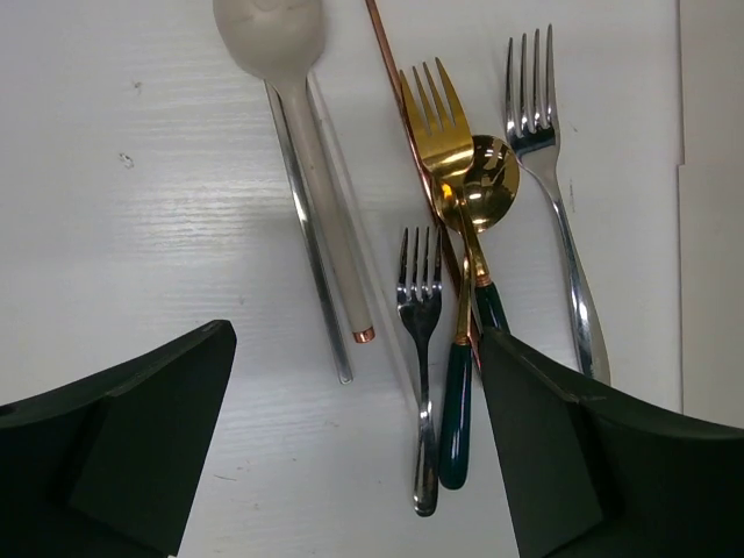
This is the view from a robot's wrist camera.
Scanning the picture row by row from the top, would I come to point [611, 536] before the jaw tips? No
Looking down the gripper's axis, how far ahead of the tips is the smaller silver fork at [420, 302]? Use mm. About 56mm
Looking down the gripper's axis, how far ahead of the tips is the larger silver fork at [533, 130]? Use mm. About 113mm
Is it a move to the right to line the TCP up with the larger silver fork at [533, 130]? Yes
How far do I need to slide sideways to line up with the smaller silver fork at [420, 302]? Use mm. Right: 30mm
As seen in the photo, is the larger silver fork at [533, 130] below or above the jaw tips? Above
